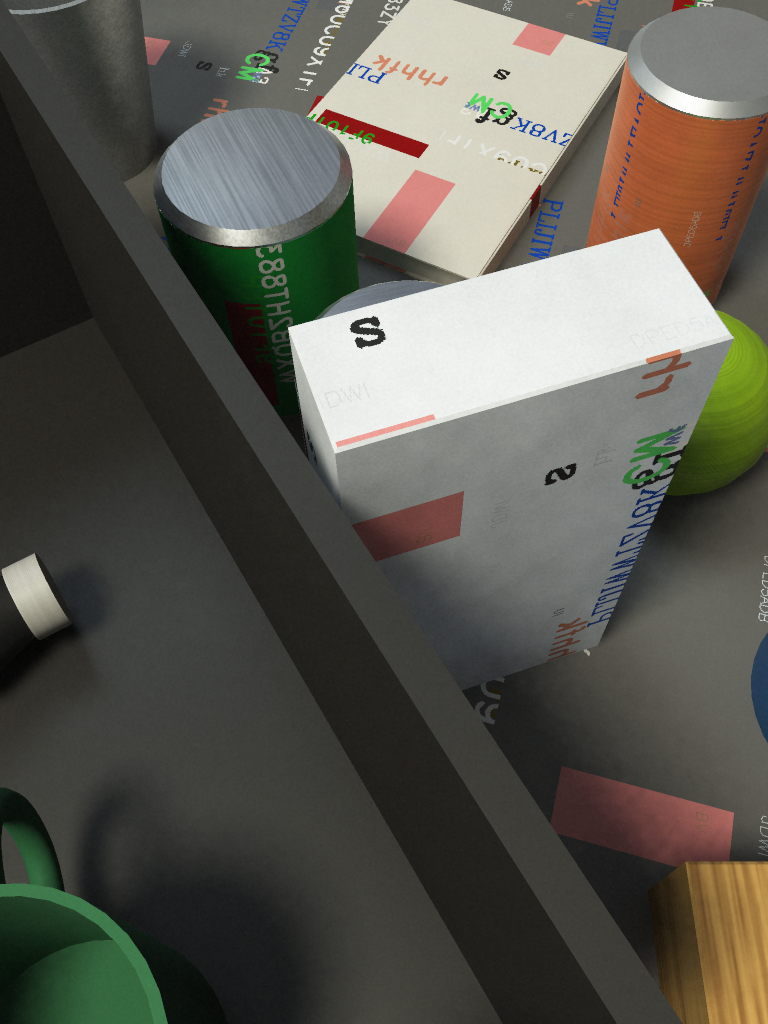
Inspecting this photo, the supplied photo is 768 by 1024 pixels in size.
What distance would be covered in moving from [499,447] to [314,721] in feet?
0.562

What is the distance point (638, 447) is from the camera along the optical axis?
247 millimetres

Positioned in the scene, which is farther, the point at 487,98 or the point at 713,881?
the point at 487,98

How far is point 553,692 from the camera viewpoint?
36.5 cm

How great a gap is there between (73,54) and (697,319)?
0.344m

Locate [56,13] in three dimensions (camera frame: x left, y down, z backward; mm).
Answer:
(142, -215, -416)

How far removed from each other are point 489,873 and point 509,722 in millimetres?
161

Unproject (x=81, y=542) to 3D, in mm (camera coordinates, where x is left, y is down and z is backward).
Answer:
(125, 13, -398)

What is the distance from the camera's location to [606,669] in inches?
14.53

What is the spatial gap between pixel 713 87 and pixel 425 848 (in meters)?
0.285

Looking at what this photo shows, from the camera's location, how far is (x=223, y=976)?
0.315 metres

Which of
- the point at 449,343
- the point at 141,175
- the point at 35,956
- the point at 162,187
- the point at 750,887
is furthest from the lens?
the point at 141,175

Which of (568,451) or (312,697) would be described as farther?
(312,697)

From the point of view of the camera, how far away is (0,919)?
263 mm

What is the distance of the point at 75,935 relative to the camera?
304 mm

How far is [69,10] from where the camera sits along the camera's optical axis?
0.417m

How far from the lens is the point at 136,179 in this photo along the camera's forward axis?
20.20 inches
